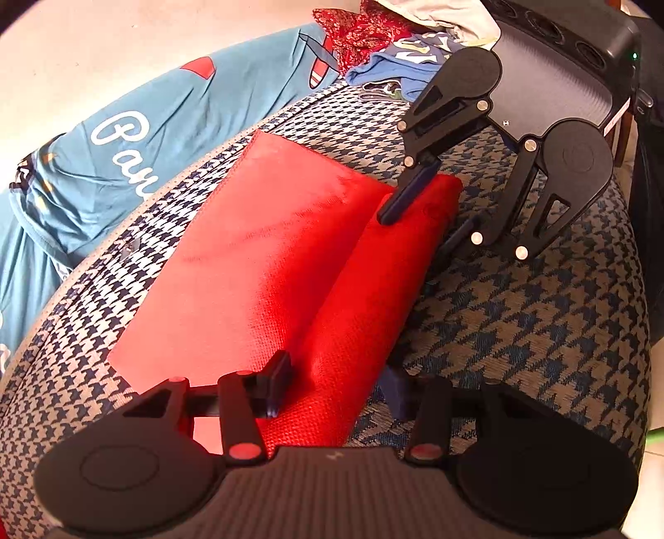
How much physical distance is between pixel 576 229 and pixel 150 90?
0.525m

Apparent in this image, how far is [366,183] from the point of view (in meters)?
0.238

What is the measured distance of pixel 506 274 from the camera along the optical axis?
179mm

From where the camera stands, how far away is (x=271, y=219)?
0.213 m

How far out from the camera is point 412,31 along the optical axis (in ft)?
1.355

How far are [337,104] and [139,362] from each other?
478 millimetres

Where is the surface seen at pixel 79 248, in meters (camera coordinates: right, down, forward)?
(-0.310, -0.050, 0.278)

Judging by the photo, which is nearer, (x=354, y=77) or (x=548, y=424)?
(x=548, y=424)

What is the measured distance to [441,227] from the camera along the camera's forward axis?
193 mm

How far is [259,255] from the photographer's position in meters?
0.195

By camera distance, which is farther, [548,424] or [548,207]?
[548,207]

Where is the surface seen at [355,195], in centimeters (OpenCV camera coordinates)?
(1.6, -7.2, 23.0)

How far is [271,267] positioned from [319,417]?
0.340 ft

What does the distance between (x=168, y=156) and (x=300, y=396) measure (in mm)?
384

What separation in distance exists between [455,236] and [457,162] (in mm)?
158

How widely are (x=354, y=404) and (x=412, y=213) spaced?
128mm

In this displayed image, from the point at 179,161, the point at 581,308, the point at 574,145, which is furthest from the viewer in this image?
the point at 179,161

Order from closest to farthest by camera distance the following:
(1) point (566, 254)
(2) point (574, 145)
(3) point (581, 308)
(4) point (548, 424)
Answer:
(4) point (548, 424) < (2) point (574, 145) < (3) point (581, 308) < (1) point (566, 254)

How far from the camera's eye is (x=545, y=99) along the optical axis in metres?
0.113

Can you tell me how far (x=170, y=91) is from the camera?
0.332m

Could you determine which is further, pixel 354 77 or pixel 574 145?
pixel 354 77

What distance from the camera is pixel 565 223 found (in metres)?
0.117

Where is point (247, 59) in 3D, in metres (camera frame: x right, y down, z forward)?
(-0.151, -0.399, 0.412)
